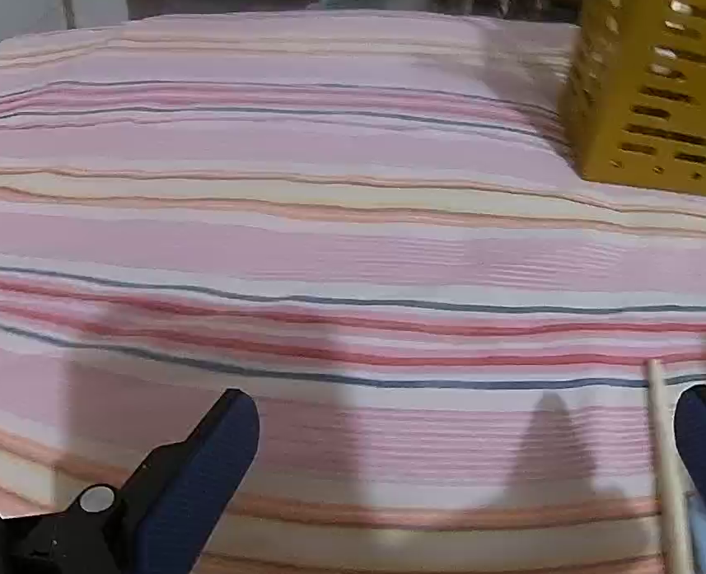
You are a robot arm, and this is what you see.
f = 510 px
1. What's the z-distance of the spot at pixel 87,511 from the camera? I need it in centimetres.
Looks like 7.1 centimetres.
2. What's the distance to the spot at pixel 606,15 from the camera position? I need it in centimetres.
The camera is 18.3 centimetres from the spot at pixel 606,15.
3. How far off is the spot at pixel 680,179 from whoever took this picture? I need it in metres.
The depth is 0.209 metres.
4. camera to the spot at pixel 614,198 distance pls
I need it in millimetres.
Depth: 208 millimetres.
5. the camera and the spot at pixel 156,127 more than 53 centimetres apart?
no
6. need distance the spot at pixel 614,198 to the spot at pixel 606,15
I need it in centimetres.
Approximately 8.7 centimetres.
